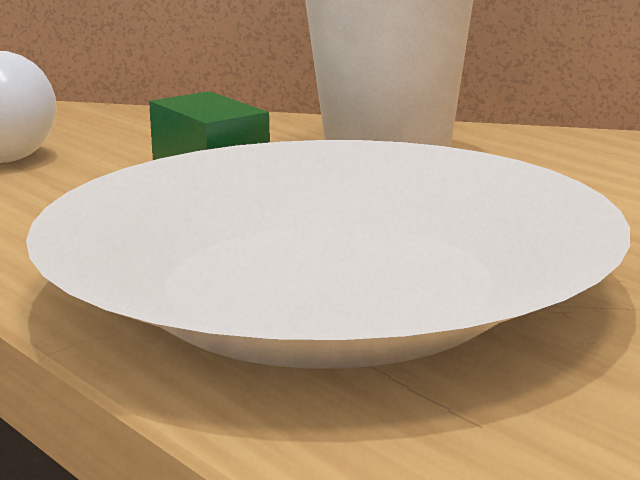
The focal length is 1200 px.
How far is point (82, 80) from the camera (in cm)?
56.0
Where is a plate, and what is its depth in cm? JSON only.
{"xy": [328, 247], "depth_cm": 36.2}
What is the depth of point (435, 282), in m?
0.34
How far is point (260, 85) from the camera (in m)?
0.54
